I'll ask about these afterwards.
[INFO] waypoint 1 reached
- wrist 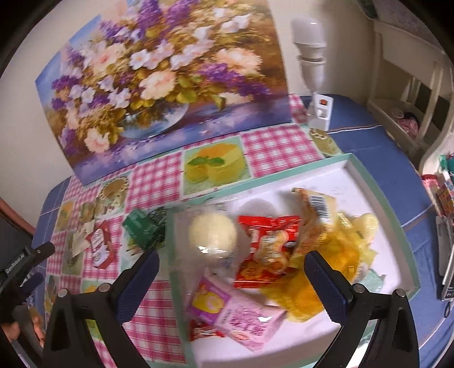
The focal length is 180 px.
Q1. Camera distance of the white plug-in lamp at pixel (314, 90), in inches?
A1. 7

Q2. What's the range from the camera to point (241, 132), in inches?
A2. 13

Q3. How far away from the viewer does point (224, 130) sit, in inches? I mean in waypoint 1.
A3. 13

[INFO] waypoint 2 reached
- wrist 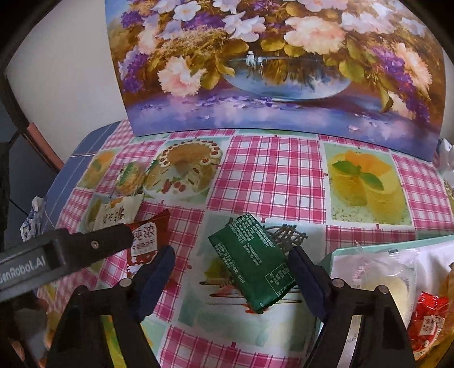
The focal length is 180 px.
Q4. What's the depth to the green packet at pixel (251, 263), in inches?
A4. 5

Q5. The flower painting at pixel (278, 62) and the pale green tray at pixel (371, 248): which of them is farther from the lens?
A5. flower painting

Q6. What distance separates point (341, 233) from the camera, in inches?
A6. 5

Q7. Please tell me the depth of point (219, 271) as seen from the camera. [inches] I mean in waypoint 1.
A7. 8

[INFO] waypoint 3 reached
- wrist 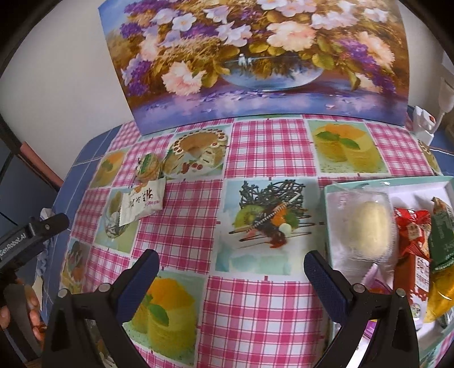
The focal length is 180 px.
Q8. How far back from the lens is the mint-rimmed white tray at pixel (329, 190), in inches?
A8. 6

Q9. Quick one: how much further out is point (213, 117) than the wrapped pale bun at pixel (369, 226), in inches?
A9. 7

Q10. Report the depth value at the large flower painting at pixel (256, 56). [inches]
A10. 8

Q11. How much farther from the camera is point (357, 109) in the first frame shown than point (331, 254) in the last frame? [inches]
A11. 7

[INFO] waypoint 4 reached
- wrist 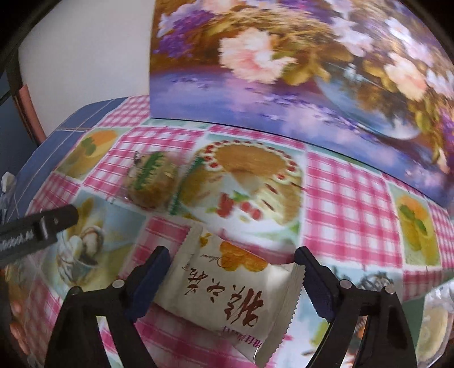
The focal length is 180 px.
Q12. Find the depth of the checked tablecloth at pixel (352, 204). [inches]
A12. 6

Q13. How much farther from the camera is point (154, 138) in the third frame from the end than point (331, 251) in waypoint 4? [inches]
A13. 7

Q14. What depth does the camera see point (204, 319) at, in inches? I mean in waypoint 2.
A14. 5

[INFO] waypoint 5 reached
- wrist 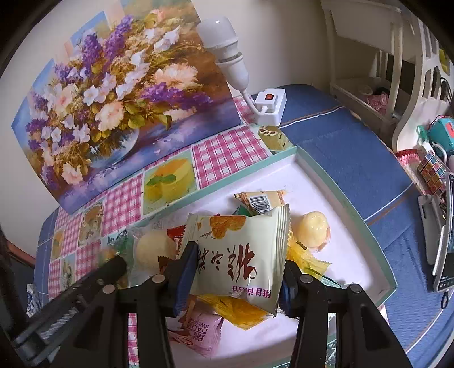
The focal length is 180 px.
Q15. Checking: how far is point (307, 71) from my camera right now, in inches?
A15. 14

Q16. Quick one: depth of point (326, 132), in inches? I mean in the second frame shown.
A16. 8

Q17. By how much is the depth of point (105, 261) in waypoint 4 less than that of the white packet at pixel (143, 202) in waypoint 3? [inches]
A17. 5

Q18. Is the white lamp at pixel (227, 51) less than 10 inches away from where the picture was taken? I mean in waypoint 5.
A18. yes

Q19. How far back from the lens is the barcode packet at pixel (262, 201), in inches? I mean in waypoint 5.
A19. 7

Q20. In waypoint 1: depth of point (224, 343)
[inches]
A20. 6

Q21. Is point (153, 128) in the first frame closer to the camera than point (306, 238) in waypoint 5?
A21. no

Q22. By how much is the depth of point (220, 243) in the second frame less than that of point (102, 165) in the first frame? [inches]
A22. 9

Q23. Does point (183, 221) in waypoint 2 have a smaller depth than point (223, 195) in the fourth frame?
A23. no

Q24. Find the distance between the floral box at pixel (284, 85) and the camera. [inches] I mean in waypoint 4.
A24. 6

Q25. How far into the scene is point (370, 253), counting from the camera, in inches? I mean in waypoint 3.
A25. 4

